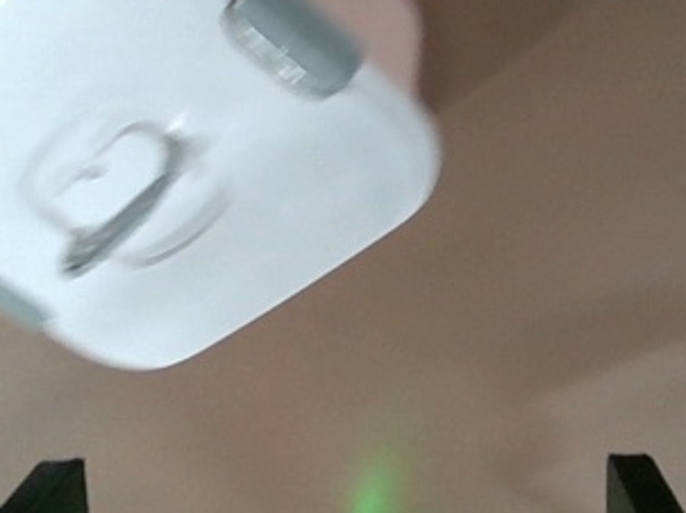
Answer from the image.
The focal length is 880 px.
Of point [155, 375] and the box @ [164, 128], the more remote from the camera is point [155, 375].
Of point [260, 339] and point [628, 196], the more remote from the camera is point [260, 339].
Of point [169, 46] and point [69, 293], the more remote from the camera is point [69, 293].
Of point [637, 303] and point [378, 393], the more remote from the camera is point [378, 393].
